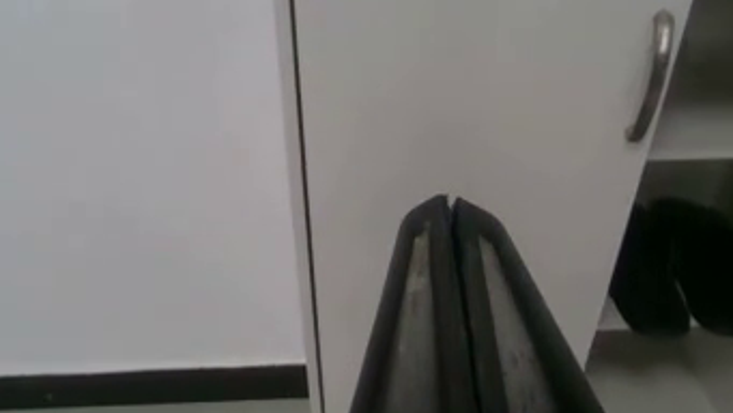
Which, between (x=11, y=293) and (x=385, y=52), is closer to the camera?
(x=385, y=52)

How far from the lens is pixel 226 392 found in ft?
3.18

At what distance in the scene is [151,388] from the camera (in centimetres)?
95.3

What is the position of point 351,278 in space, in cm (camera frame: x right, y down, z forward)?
(-1.1, 5.2, 50.0)

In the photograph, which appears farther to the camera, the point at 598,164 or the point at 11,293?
the point at 11,293

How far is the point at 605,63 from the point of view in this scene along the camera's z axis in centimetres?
41.8

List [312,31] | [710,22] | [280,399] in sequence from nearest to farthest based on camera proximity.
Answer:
1. [312,31]
2. [710,22]
3. [280,399]

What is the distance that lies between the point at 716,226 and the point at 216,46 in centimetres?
54.6

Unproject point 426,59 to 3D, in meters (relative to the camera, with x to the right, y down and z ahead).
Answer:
(0.034, -0.083, 0.404)

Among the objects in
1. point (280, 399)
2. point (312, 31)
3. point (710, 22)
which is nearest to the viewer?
point (312, 31)

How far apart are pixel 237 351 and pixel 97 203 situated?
0.28 m

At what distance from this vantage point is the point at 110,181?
764mm

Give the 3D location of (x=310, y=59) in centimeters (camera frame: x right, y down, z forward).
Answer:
(-3.1, -8.1, 39.5)

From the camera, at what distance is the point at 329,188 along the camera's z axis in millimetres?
448

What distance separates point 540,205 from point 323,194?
0.490 feet

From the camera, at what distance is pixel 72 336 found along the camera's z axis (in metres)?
0.90

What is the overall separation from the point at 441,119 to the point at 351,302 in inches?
6.28

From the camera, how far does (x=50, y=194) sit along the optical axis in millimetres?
770

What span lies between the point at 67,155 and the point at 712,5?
66.7 centimetres

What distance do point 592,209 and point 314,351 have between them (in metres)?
0.23

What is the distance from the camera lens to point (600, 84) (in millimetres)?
425

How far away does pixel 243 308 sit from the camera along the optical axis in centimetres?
88.8

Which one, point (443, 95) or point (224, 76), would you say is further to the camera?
point (224, 76)
